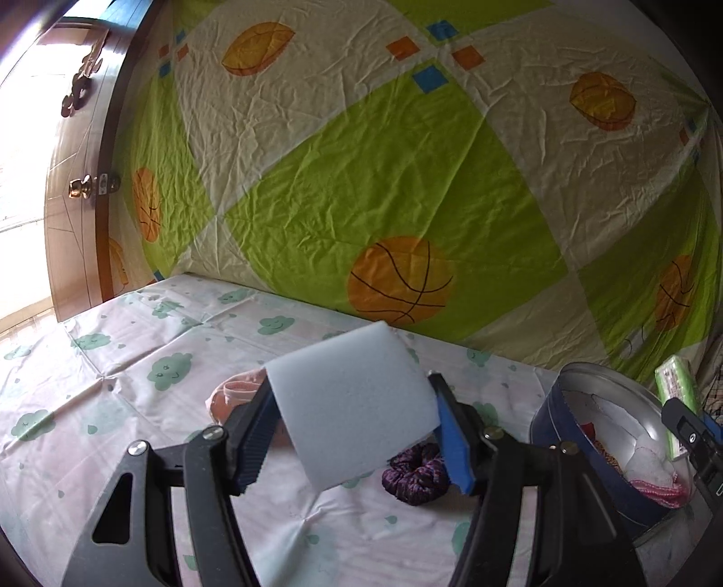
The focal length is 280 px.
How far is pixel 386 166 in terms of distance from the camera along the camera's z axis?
323 mm

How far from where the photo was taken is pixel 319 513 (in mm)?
151

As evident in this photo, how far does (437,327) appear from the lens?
1.353 feet

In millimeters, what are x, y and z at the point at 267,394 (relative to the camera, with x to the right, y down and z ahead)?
(-32, 32, 96)

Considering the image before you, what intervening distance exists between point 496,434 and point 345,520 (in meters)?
0.14

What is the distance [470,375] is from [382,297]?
16.8 cm

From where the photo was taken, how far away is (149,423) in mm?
179

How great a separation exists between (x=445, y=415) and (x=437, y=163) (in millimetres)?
318

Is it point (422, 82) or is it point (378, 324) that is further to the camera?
point (422, 82)

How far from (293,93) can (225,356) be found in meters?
0.38

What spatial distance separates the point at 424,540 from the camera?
137mm

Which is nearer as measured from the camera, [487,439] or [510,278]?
[487,439]

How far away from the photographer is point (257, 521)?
134mm

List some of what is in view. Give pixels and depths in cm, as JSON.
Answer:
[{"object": "pink garment", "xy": [234, 392], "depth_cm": 19.1}, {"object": "bed", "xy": [135, 342], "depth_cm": 27.4}, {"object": "white foam sponge", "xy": [357, 407], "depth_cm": 9.4}, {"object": "purple scrunchie", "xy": [415, 475], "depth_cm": 16.7}]

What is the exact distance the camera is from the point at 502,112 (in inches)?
9.91

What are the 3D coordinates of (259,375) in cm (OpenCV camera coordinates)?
(-8.2, 5.8, 22.5)

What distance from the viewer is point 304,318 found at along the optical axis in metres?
0.43

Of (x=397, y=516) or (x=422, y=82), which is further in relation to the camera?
(x=422, y=82)
